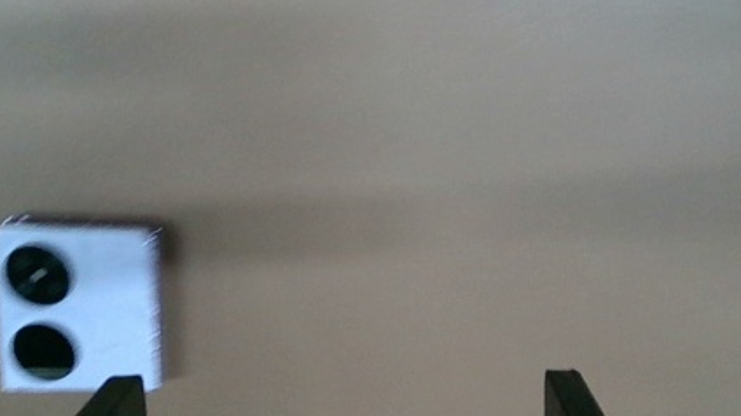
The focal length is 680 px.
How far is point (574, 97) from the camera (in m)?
0.321
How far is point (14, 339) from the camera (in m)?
0.318
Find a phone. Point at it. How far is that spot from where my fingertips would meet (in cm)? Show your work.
Where the fingertips would meet: pixel (346, 383), depth ≈ 16.4 cm
Phone: pixel (77, 308), depth ≈ 31.7 cm
Forward = object depth − fingertip depth = 31.7 − 16.4 = 15.3 cm
Right of the fingertips ≈ -13.6 cm
Down from the fingertips ≈ 2.1 cm
Straight-line distance = √(forward² + right² + down²) = √(15.3² + (-13.6)² + 2.1²) = 20.6 cm
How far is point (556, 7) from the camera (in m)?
0.311
